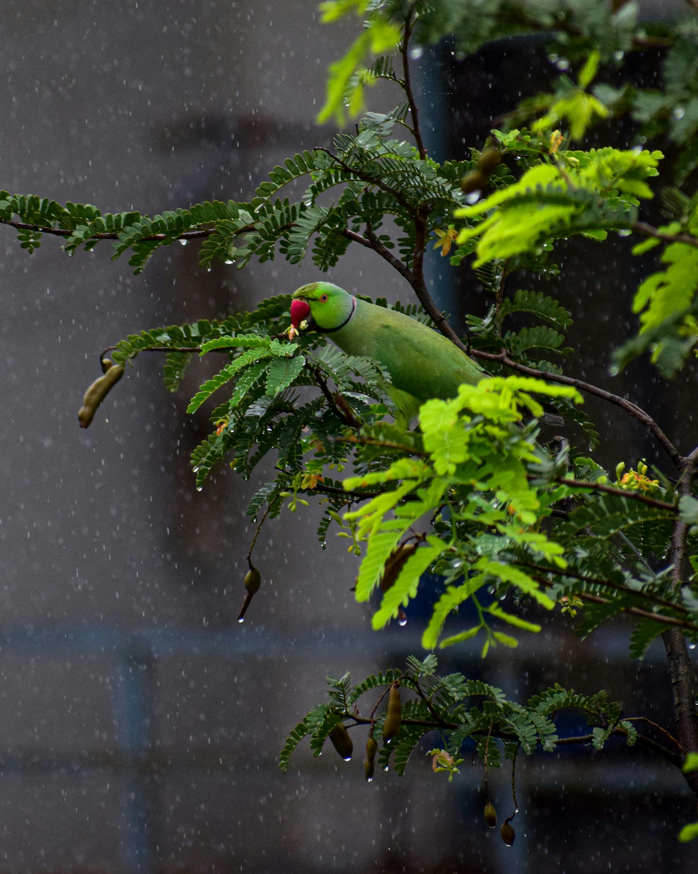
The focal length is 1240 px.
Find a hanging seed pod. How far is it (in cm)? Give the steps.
Position in the image: (99, 392)
Opposite edges: (80, 426), (115, 364)
Size in the image = sqrt((115 - 80)**2 + (426 - 364)**2) = 71 px
Real size ~ 5.2 cm
Depth = focal length * real size / size in the image = 1240 * 5.2 / 71 = 90.8 cm
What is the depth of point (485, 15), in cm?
63.9
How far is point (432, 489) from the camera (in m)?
0.706
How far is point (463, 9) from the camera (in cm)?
63.7
